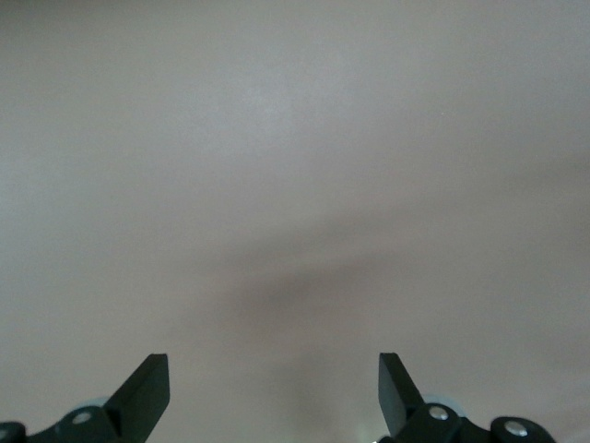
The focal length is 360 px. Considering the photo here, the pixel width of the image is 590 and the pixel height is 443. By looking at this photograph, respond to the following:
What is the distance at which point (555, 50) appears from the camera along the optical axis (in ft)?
1.755

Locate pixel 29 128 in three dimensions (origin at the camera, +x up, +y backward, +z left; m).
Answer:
(0.150, -0.548, 0.416)

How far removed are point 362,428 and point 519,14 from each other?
2.396ft

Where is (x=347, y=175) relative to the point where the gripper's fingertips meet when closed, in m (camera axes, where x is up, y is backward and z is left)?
(0.142, -0.410, -0.089)

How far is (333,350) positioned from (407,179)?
0.320 metres

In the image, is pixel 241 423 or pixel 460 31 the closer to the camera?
pixel 460 31

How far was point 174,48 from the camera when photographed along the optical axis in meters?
0.528

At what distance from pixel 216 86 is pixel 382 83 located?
253 millimetres

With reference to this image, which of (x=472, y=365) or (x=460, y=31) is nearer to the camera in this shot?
(x=460, y=31)

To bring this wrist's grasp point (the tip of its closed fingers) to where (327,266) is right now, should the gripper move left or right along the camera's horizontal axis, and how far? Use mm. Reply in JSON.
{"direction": "right", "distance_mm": 61}

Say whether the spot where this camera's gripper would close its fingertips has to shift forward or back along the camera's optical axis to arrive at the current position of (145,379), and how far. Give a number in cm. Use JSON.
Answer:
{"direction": "back", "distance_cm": 3.5}

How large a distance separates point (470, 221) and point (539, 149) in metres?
0.155

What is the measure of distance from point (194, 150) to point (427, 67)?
14.93 inches

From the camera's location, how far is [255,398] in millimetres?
644

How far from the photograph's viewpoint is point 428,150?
0.565 metres

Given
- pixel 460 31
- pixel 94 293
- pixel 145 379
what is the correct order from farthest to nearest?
1. pixel 94 293
2. pixel 460 31
3. pixel 145 379

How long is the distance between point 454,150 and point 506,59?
0.152m

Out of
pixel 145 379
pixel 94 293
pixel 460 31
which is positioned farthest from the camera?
pixel 94 293

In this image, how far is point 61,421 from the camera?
0.337ft

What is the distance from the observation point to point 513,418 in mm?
101

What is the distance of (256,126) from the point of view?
55.8 cm

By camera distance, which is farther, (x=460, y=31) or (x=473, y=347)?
(x=473, y=347)

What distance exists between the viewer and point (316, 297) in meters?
0.614

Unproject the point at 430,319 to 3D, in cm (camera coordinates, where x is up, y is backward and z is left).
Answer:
(-16.5, -62.2, -23.1)

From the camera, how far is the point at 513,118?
0.556 metres

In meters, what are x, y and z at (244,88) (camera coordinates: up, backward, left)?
(0.209, -0.542, 0.081)

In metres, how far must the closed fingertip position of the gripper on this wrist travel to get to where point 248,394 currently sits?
0.543
